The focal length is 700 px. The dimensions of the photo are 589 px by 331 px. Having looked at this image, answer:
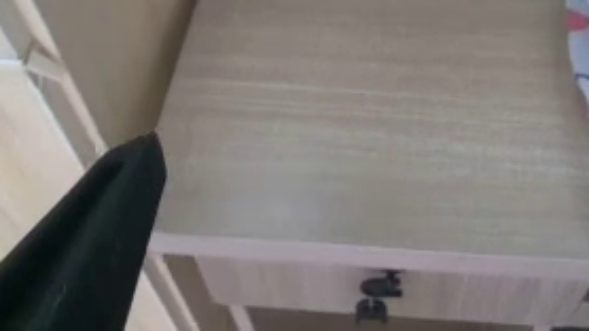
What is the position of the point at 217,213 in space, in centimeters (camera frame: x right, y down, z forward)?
(-5.0, 3.2, 46.9)

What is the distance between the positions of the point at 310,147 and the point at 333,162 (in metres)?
0.020

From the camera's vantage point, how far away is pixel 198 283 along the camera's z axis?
719 mm

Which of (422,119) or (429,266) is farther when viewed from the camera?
(422,119)

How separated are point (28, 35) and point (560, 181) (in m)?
0.341

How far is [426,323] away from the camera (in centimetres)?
102.7

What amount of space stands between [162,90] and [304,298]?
7.81 inches

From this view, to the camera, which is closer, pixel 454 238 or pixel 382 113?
pixel 454 238

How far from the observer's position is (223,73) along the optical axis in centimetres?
54.1

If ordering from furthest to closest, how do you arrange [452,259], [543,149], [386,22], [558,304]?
1. [386,22]
2. [558,304]
3. [543,149]
4. [452,259]

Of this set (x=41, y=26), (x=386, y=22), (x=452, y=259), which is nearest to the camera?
(x=41, y=26)

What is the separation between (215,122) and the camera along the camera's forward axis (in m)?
0.514

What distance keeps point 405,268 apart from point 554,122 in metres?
0.156

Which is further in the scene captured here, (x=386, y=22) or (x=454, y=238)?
(x=386, y=22)

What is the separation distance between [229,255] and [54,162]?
13.3cm

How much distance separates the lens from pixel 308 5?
0.578 meters

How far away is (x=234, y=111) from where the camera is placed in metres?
0.519

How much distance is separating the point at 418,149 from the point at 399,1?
151 millimetres

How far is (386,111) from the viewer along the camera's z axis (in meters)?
0.510

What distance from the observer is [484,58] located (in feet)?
1.752

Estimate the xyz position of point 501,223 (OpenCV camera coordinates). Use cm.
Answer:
(13.4, 3.9, 44.9)

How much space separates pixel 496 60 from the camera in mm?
532

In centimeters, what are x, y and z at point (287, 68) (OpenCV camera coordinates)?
(-0.5, -7.1, 54.0)
